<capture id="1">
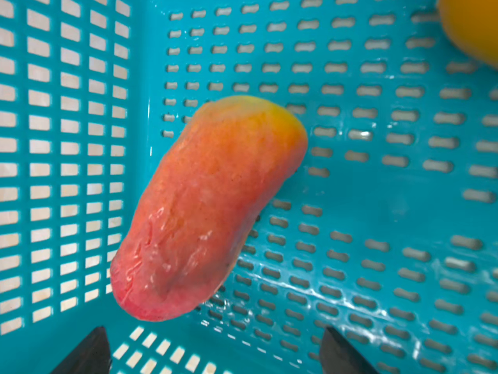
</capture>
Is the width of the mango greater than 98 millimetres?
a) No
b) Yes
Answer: a
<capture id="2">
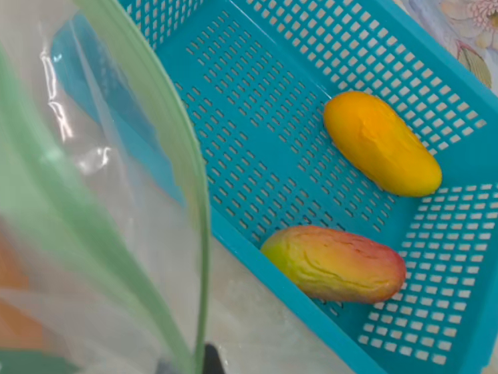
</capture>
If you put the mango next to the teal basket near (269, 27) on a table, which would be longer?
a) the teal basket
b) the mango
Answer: a
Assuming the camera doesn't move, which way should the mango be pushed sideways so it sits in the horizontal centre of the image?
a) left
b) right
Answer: a
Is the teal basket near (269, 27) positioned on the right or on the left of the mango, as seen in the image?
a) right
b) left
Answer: b
